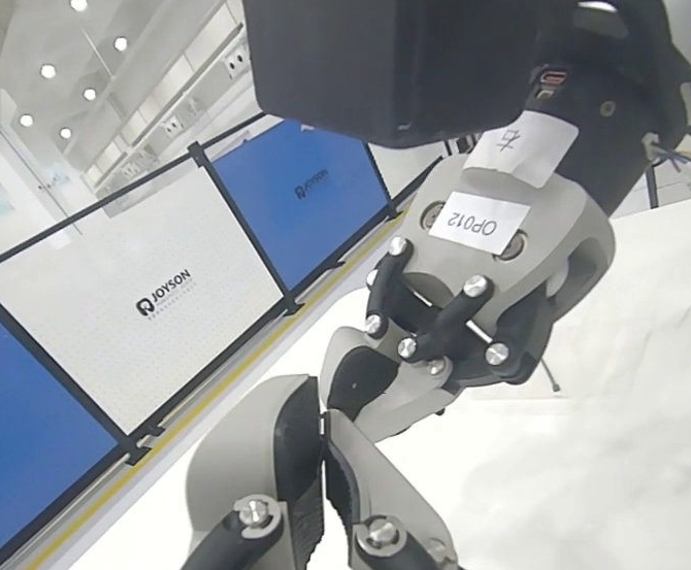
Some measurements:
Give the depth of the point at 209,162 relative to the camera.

2.916 m

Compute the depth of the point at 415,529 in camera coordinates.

0.084 m

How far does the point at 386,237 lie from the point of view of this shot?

3.418 m

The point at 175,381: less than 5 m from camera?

Yes

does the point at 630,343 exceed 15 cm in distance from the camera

Yes

